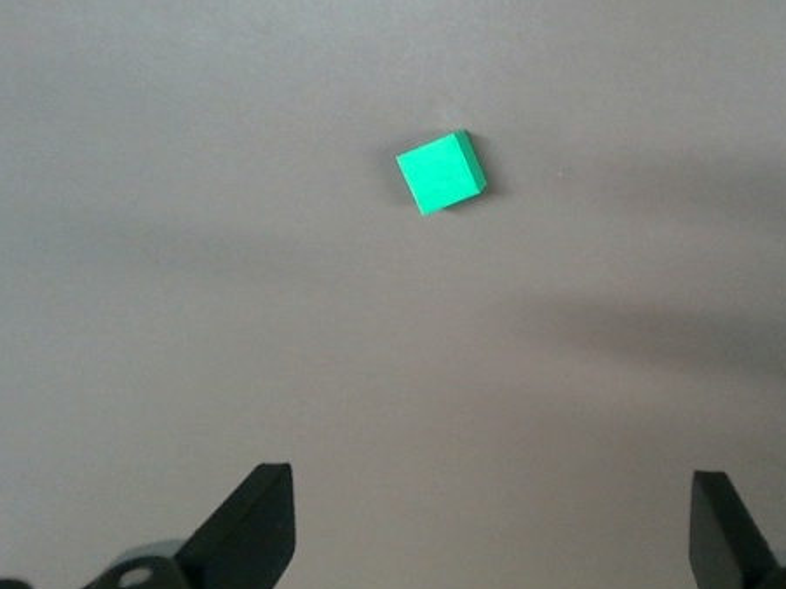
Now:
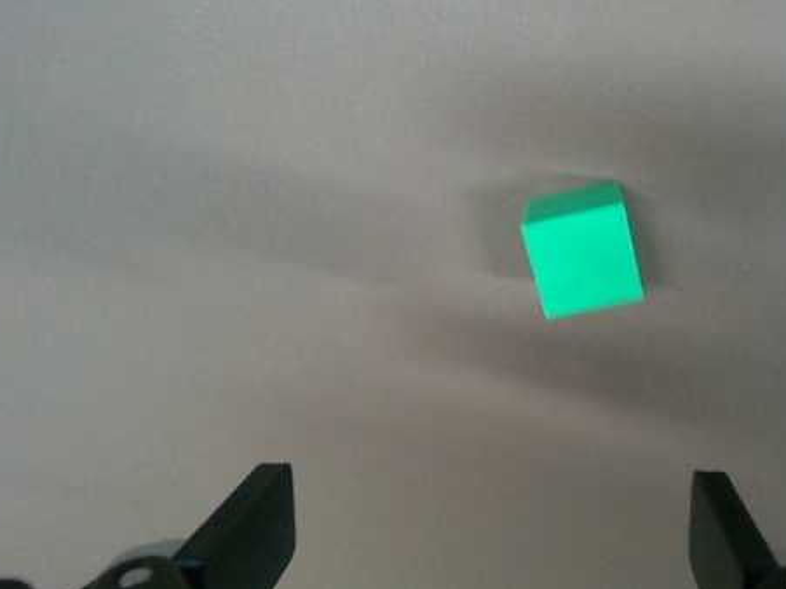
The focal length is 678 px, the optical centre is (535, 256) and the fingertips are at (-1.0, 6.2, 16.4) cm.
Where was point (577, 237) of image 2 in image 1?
[431, 160]
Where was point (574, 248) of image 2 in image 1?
[430, 166]
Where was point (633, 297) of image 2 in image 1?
[473, 192]
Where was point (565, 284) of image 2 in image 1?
[429, 190]
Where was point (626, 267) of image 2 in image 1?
[464, 173]
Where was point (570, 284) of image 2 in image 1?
[432, 189]
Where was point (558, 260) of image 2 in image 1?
[422, 175]
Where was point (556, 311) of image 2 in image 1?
[427, 208]
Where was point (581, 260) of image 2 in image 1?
[435, 173]
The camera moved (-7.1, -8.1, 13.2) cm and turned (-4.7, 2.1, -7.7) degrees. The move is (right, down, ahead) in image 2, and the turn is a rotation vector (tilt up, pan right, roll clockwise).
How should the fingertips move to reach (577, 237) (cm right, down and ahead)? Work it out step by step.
Same point in image 1: (431, 160)
Lens distortion: small
Without the rotation = (431, 160) rotated by (4.7, -2.1, 7.7) degrees = (422, 87)
Disparity in x = 422 - 577 = -155 px
Pixels from centre = 422 - 535 = -113 px
Depth = (focal length * move right - pixels from centre * move ahead) / disparity = (678 * (-7.1) - (-113) * 13.2) / (-155) = (-4813.8 - (-1491.6)) / (-155) = -3322.2 / (-155) = 21.4 cm
Right of the camera = (x - centre x) * depth / focal length = (577 - 535) * 21.4 / 678 = 1.3 cm
Down from the camera = (y - centre y) * depth / focal length = (237 - 256) * 21.4 / 678 = -0.6 cm
Offset = (right, down, depth) - fingertips = (1.3, -0.6, 21.4) - (-1.0, 6.2, 16.4) = (2.3, -6.8, 5.0) cm
Is that point where the fingertips would close? no
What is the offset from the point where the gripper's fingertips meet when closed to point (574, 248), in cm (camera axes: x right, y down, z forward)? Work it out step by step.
Same point in image 1: (430, 166)
Lens distortion: small
Without the rotation = (430, 166) rotated by (4.7, -2.1, 7.7) degrees = (420, 93)
Disparity in y = 93 - 248 = -155 px
Pixels from centre = 93 - 256 = -163 px
Depth = (focal length * move down - pixels from centre * move ahead) / disparity = (678 * (-8.1) - (-163) * 13.2) / (-155) = (-5491.8 - (-2151.6)) / (-155) = -3340.2 / (-155) = 21.5 cm
Right of the camera = (x - centre x) * depth / focal length = (574 - 535) * 21.5 / 678 = 1.2 cm
Down from the camera = (y - centre y) * depth / focal length = (248 - 256) * 21.5 / 678 = -0.3 cm
Offset = (right, down, depth) - fingertips = (1.2, -0.3, 21.5) - (-1.0, 6.2, 16.4) = (2.2, -6.5, 5.1) cm
Is that point where the fingertips would close? no
